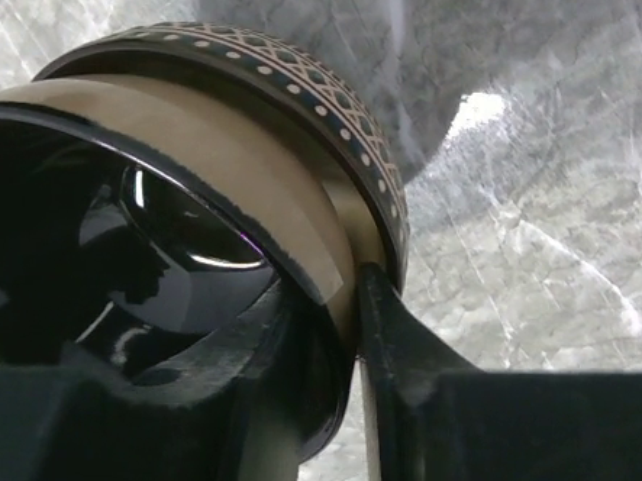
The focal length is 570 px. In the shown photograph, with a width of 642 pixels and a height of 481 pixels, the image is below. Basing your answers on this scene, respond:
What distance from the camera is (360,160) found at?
12.7 centimetres

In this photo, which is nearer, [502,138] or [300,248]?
[300,248]

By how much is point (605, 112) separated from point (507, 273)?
7.1 centimetres

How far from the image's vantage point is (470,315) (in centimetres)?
22.5

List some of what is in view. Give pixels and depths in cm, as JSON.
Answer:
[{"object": "dark-lined bowl", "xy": [84, 235], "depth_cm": 17.4}, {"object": "patterned bowl", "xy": [315, 102], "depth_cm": 12.6}]

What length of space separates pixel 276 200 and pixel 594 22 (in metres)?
0.099

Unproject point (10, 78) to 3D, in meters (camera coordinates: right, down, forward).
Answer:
(-0.121, -0.063, 0.225)

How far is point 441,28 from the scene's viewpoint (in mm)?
156

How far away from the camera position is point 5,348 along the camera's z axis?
0.531ft

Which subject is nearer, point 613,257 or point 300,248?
point 300,248

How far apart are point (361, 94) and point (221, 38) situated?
0.202ft

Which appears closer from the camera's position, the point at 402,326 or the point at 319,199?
the point at 402,326

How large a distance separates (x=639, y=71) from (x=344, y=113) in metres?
0.083

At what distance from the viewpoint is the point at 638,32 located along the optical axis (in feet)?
0.455

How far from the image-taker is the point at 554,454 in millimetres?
31

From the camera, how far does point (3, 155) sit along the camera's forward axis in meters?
0.141

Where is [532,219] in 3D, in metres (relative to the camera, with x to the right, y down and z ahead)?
(0.071, -0.007, 0.187)

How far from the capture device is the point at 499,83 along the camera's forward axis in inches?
6.31
